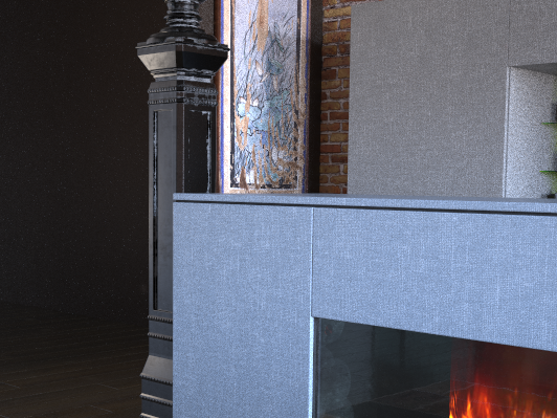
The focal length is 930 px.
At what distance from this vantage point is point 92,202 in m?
5.90

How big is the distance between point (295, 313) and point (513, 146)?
2557 mm

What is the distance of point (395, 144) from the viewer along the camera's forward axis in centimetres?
476

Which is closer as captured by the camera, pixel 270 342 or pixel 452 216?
pixel 452 216

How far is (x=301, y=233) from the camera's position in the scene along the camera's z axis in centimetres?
210

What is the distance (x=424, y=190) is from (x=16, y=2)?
337 cm

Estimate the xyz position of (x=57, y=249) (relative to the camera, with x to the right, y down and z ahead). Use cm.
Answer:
(-147, 27, 618)

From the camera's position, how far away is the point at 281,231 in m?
2.15

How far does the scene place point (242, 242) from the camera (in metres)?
2.24

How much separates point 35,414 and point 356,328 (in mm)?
1841

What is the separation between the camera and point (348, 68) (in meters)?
5.88

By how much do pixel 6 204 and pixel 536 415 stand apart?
5470mm

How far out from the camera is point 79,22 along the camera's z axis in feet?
19.5

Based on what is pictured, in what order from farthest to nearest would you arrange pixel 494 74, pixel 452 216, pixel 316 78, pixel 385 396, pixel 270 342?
pixel 316 78, pixel 494 74, pixel 270 342, pixel 385 396, pixel 452 216

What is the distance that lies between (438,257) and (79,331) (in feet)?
12.6

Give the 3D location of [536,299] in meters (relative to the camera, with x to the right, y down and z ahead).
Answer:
(0.48, 0.17, 1.70)

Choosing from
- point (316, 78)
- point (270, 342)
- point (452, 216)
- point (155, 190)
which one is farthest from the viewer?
point (316, 78)

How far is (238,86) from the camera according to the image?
543 cm

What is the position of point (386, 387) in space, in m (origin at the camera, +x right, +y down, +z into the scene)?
(0.23, 0.38, 1.96)

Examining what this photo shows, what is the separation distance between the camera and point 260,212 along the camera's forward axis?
7.19 ft

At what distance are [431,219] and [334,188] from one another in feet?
13.5

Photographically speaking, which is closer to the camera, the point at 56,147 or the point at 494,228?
the point at 494,228

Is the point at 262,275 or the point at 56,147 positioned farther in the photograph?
the point at 56,147
